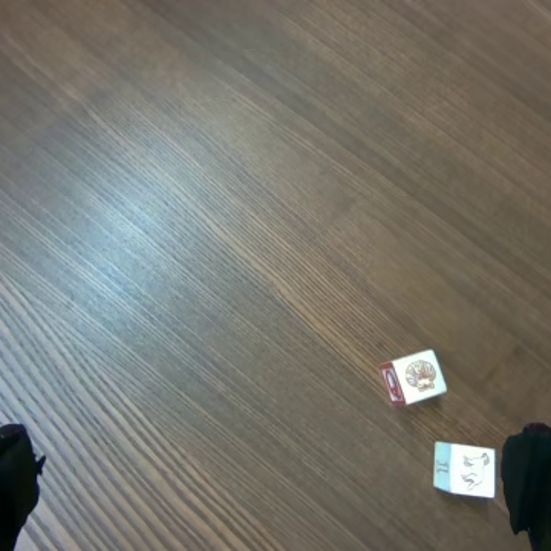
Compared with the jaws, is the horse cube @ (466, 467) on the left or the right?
right
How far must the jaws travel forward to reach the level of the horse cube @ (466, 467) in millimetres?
160mm
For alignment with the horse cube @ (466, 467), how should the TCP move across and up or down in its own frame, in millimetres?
right 121mm / down 177mm
